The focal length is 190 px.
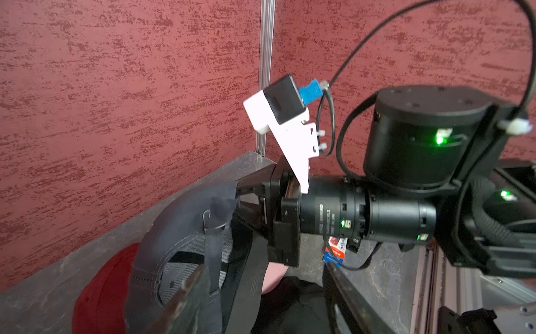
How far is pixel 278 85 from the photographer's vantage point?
0.479ft

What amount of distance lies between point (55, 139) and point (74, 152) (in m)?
0.04

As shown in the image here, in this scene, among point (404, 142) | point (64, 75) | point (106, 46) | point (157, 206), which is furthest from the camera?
point (157, 206)

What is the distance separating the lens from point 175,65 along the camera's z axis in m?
0.49

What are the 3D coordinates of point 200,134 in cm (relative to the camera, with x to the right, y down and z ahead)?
(-22.4, -10.1, 63.8)

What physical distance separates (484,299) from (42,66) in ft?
3.41

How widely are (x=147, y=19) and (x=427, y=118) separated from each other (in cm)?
53.8

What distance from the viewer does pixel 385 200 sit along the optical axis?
0.15 m

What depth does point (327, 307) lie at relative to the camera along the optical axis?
0.279 feet

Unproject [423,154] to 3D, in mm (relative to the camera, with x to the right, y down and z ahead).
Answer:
(101, -7, 120)

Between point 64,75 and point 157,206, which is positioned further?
point 157,206

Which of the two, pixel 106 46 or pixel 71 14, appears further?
pixel 106 46

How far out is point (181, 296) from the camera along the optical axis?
68mm

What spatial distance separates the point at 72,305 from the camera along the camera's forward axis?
1.273 ft

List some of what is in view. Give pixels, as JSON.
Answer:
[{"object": "hanging strap", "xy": [215, 253]}]

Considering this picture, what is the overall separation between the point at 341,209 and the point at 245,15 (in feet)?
2.18

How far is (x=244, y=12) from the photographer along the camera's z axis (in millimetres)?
593

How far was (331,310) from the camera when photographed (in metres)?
0.08
